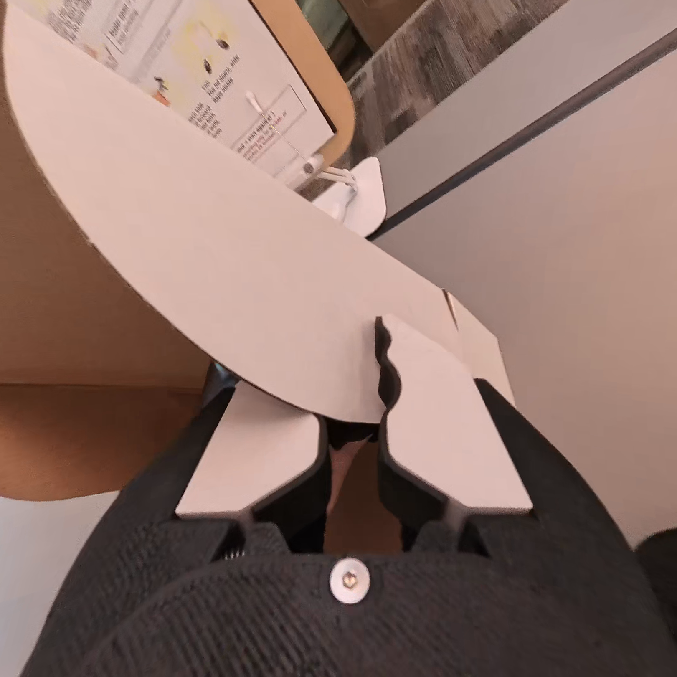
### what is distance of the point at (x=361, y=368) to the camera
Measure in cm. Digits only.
11.7

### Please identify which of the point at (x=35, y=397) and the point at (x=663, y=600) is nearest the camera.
point at (x=663, y=600)

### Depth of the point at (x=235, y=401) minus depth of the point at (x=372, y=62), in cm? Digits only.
-222.6

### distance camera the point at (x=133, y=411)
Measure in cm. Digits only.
32.0

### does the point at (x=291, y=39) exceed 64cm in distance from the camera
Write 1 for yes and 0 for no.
0

